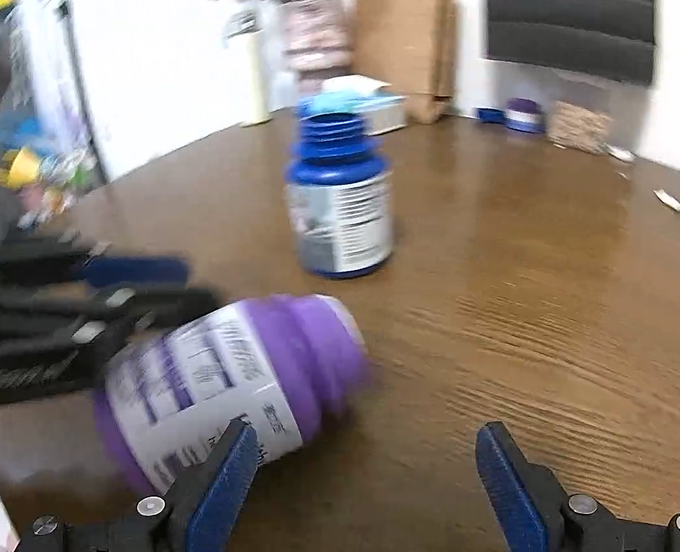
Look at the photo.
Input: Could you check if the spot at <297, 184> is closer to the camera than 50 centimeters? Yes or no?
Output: Yes.
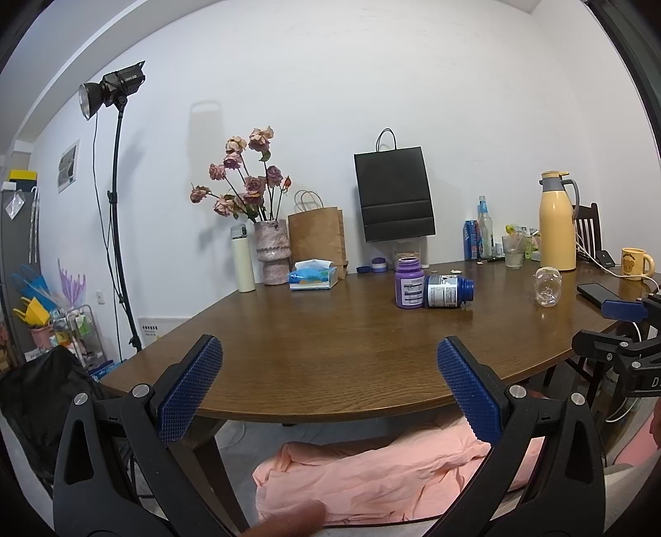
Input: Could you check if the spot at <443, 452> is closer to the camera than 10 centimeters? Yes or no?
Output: No.
